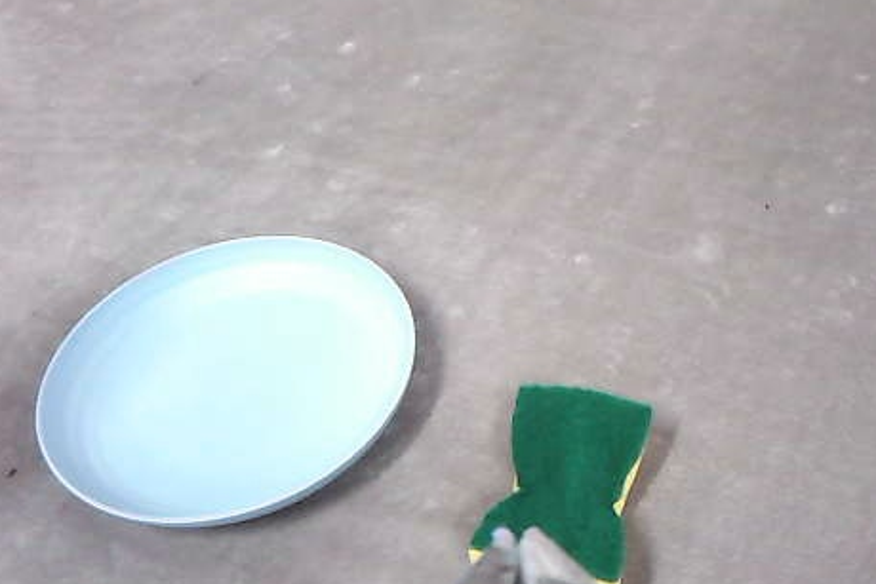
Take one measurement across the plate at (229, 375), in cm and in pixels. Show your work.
Real size ≈ 20.1 cm
Edges: (38, 446), (414, 321)
Size in the image = √((414 − 38)² + (446 − 321)²) = 396 px
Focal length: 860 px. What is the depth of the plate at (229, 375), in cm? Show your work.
Depth = focal length × real size / size in the image = 860 × 20.1 / 396 = 43.7 cm
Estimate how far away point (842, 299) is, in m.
0.490
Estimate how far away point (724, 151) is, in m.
0.583
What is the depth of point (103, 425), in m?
0.466
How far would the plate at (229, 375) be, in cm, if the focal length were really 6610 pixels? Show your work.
Depth = focal length × real size / size in the image = 6610 × 20.1 / 396 = 335.5 cm
